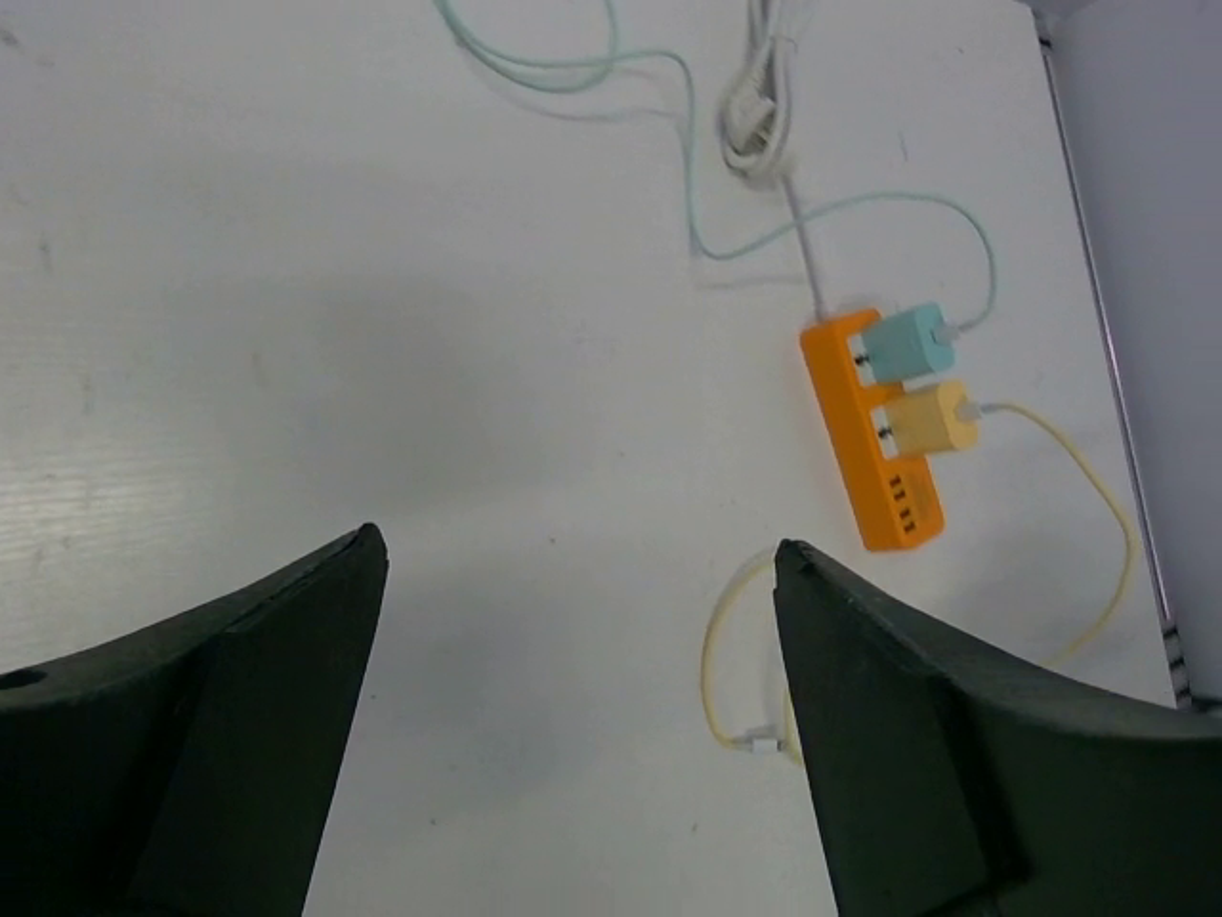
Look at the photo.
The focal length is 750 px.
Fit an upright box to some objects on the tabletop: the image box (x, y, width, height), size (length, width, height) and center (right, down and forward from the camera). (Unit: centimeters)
1. orange power strip: [800, 309, 145, 241], [15.5, 4.9, 3.3], [16.9, -1.6, 49.8] cm

